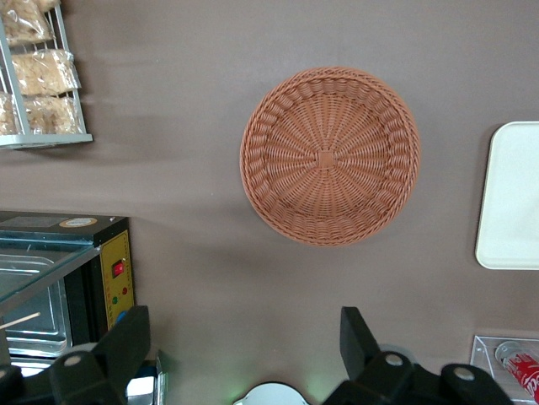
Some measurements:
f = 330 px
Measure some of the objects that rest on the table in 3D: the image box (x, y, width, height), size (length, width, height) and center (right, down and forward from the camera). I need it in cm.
1. round wicker basket: [240, 68, 180, 178]; [28.3, 28.1, 5.8]; [9.7, -7.2, 56.1] cm

